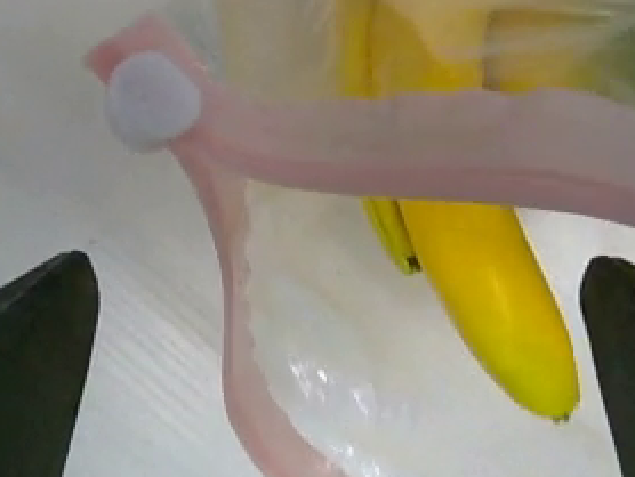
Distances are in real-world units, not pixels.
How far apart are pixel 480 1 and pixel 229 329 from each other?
0.150m

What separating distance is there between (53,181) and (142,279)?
4.7 cm

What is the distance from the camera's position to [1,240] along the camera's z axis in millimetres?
323

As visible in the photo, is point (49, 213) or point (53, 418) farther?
point (49, 213)

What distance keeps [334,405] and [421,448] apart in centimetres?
3.7

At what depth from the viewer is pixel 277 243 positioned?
32.6cm

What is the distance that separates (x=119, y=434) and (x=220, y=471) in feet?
0.130

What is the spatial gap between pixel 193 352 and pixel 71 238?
6.0 centimetres

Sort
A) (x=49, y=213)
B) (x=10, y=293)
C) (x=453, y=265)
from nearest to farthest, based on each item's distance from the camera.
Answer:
(x=10, y=293) → (x=453, y=265) → (x=49, y=213)

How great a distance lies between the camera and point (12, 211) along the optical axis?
0.321 metres

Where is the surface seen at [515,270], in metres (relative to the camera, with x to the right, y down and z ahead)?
(0.051, 0.008, 0.229)

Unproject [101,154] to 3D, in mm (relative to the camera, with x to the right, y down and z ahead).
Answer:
(-77, -31, 319)

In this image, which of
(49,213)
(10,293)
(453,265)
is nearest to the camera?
(10,293)

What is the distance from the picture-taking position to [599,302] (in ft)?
0.472

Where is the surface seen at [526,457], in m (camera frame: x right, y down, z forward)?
(0.080, 0.083, 0.343)

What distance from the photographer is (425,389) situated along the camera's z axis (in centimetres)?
33.6

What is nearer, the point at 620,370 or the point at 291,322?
the point at 620,370

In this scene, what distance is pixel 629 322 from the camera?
0.128m

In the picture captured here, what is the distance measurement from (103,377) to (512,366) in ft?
0.543

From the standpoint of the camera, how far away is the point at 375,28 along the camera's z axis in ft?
0.860

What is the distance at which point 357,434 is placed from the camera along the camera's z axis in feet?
1.112

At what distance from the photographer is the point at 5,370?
11.2 cm
